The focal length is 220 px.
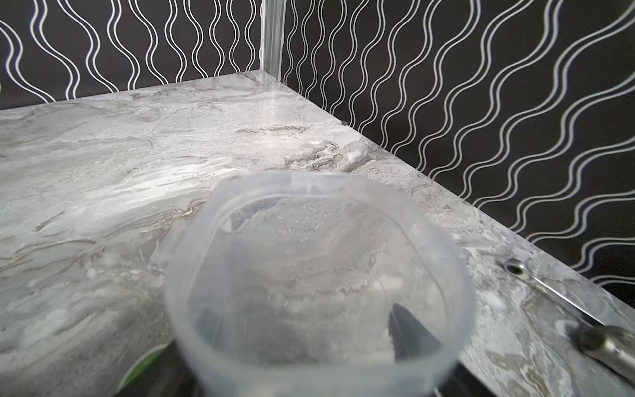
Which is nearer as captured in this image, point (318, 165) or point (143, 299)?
point (143, 299)

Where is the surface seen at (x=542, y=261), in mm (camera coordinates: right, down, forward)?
(287, 77, 271)

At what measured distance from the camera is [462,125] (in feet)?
1.008

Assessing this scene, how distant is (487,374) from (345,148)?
0.984 ft

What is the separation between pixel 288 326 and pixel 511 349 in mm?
196

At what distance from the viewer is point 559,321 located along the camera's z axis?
8.58 inches

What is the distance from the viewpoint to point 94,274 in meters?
0.179

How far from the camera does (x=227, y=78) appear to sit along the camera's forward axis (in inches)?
19.32

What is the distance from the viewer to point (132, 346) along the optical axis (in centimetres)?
15.2

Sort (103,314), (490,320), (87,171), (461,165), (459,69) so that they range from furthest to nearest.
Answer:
(461,165) > (459,69) > (87,171) > (490,320) > (103,314)

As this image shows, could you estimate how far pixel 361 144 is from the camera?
15.61 inches

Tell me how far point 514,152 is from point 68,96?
668 mm

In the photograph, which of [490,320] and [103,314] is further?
[490,320]

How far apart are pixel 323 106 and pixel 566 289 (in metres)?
0.423

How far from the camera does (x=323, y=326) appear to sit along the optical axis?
17.9 cm

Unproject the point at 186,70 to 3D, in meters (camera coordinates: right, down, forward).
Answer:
(-0.254, -0.242, 0.467)

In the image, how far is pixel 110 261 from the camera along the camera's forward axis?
18.8 centimetres

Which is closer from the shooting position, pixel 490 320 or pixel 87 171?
pixel 490 320

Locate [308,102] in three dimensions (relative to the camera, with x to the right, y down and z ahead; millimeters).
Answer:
(2, -182, 474)

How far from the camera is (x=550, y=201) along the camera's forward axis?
0.279 meters

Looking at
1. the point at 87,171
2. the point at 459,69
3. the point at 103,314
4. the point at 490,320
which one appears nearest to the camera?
the point at 103,314

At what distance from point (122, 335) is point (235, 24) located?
553 millimetres

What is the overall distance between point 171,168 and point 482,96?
0.399 metres
